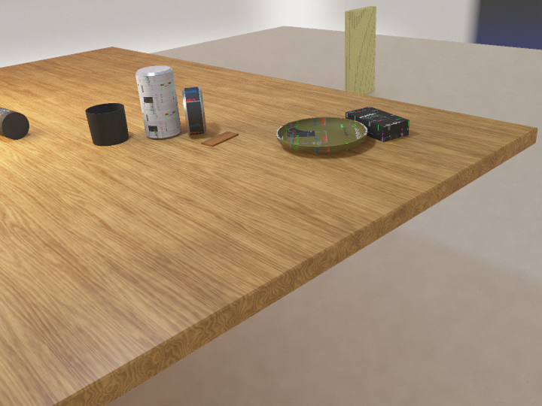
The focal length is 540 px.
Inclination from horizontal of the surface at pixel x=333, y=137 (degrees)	0
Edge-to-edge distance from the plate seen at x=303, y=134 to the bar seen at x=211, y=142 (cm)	8
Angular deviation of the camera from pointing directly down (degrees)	64
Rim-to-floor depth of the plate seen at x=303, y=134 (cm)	2
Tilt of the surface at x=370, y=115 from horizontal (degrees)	0
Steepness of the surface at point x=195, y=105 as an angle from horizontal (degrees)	62
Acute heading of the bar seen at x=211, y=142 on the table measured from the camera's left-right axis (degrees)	52
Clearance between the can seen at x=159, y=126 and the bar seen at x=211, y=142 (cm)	7
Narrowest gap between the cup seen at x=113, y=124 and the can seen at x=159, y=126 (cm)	3
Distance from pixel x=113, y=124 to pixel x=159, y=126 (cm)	8
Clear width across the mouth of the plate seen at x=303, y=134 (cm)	15
